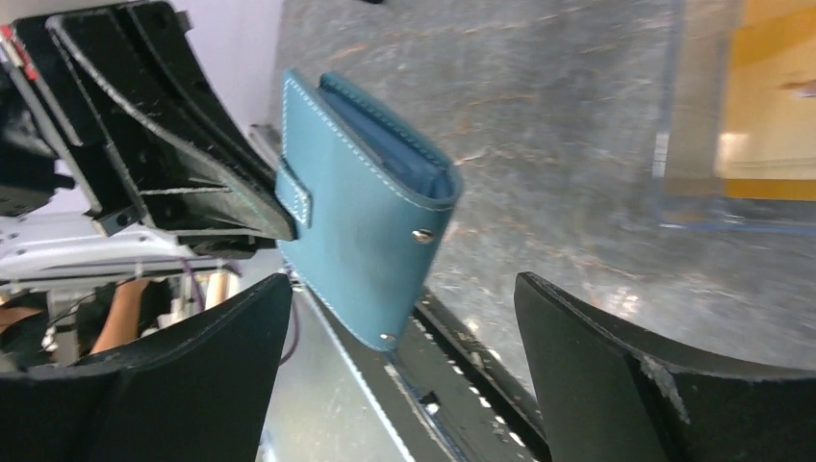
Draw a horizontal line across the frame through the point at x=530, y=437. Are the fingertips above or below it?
Above.
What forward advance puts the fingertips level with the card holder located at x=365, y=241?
Approx. 2 cm.
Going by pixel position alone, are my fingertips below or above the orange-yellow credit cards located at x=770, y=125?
Below.
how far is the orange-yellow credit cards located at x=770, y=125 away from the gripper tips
Approx. 15 cm.
